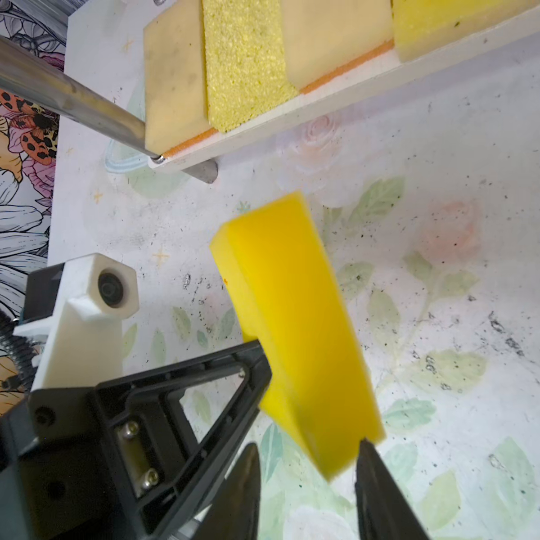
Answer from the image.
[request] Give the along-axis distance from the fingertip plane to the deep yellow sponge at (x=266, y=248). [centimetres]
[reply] 4 cm from the fingertips.
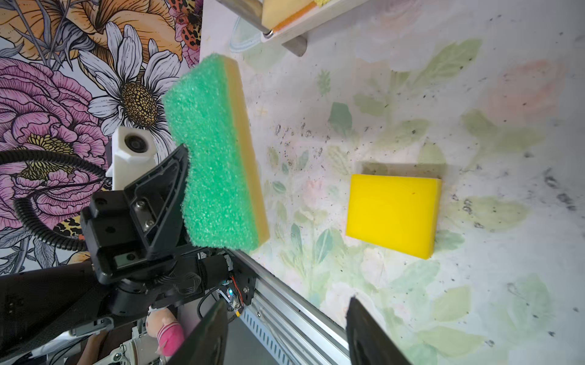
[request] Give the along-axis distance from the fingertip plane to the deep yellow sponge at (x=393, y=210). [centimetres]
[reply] 12 cm from the fingertips.
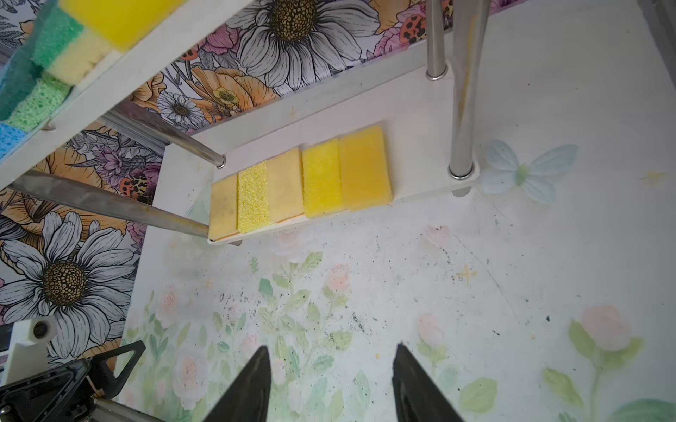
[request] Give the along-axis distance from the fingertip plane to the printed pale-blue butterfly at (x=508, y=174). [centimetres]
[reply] 28 cm from the fingertips.
